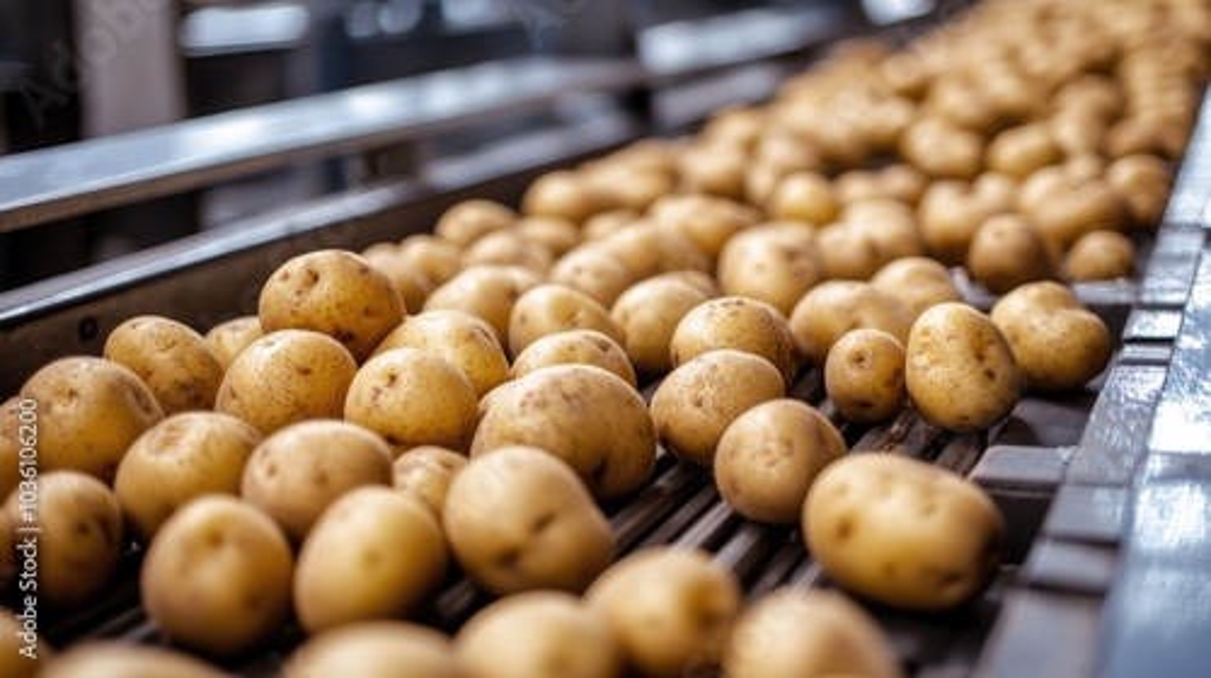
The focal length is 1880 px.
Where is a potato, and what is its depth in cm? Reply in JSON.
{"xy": [902, 531], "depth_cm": 77.9}
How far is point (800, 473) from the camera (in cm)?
87.7
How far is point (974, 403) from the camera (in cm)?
99.9
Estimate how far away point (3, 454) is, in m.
0.895
